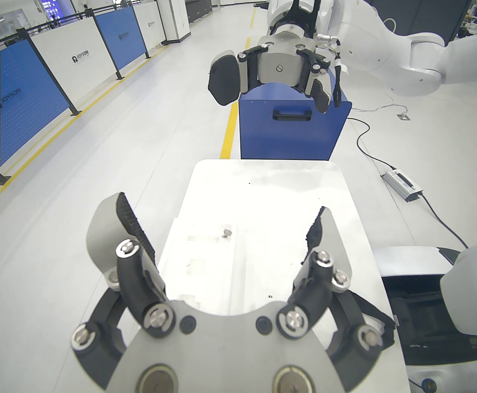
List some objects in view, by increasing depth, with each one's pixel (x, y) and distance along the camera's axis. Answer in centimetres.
1. small metal part: [289, 379]; 4.4 cm
2. small metal part: [157, 378]; 4.4 cm
3. small metal part: [82, 338]; 5.3 cm
4. small metal part: [294, 325]; 5.3 cm
5. small metal part: [264, 325]; 5.5 cm
6. small metal part: [188, 324]; 5.5 cm
7. small metal part: [160, 315]; 5.6 cm
8. small metal part: [368, 336]; 5.7 cm
9. small metal part: [112, 277]; 7.6 cm
10. small metal part: [126, 248]; 7.8 cm
11. blue cabinet: [277, 121]; 69.3 cm
12. silver power adapter: [405, 187]; 124.8 cm
13. white barrier panel: [76, 53]; 249.9 cm
14. blue barrier panel: [120, 29]; 323.3 cm
15. white barrier panel: [148, 16]; 396.2 cm

